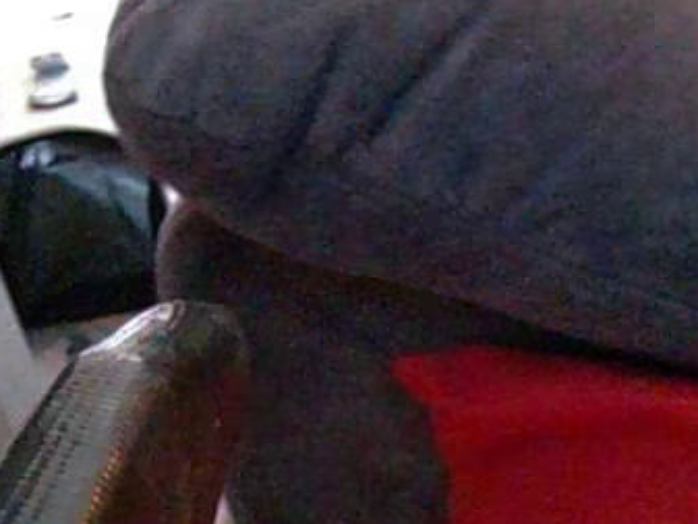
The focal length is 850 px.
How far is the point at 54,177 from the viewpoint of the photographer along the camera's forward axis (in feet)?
2.693

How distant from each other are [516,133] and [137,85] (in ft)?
0.299

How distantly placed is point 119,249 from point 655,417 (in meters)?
0.731

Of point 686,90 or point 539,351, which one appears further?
point 539,351

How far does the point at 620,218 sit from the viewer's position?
0.194 meters

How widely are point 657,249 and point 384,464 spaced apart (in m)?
0.147

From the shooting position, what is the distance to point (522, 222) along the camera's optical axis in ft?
0.648

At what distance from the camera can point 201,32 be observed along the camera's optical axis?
19.7 centimetres

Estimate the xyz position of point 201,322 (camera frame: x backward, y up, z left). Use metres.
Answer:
(-0.095, -0.007, 0.016)

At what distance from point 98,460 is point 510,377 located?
189 mm

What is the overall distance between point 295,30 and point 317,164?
0.031 m

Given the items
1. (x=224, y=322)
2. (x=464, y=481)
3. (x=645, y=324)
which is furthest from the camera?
(x=464, y=481)

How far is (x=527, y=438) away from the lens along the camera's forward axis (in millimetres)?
245

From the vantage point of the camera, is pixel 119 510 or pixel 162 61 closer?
pixel 119 510

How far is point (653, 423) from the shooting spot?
21.8cm

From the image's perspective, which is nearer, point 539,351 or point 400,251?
point 400,251

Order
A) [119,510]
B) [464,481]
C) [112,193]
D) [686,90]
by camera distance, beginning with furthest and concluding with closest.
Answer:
[112,193] → [464,481] → [686,90] → [119,510]

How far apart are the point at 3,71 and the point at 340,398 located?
69.4 cm

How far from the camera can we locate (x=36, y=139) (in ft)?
2.541

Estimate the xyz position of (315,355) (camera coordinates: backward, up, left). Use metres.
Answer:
(-0.280, -0.031, 0.011)

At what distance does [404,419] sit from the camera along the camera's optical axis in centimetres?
28.4

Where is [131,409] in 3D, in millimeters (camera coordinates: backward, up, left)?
(-73, -12, 18)

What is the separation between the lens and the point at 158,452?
7.4cm
